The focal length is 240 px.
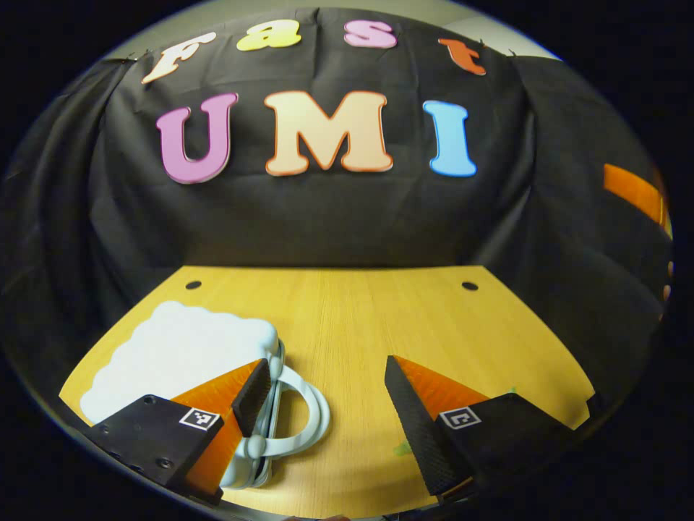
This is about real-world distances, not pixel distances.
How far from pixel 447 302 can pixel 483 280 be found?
208mm

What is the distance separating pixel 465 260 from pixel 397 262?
0.849 ft

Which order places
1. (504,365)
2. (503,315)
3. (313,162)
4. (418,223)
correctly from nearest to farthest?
(504,365) < (503,315) < (313,162) < (418,223)

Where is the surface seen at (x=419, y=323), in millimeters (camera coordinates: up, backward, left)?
(-149, -453, -155)

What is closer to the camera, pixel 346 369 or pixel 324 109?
pixel 346 369

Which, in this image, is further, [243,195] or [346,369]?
[243,195]

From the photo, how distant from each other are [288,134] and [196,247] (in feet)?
1.62

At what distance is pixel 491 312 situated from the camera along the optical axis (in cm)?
48.0

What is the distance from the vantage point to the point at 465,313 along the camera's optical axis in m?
0.48

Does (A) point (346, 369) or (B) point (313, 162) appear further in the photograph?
(B) point (313, 162)

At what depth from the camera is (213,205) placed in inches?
22.87

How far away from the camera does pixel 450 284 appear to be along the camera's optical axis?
60.6 cm

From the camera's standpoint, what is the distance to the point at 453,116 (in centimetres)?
52.4

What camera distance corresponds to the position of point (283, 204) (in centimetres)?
60.5

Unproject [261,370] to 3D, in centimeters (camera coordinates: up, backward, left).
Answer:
(-7.6, -12.0, 5.1)

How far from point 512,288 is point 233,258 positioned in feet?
3.19

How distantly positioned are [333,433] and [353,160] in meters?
0.66

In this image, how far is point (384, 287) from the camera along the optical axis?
589mm

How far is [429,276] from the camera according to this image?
0.65m

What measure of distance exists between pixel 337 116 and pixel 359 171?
18.9 centimetres

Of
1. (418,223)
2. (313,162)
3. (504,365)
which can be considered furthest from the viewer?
(418,223)

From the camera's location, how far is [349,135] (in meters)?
0.54

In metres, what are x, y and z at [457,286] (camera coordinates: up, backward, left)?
(-0.080, -0.599, -0.316)
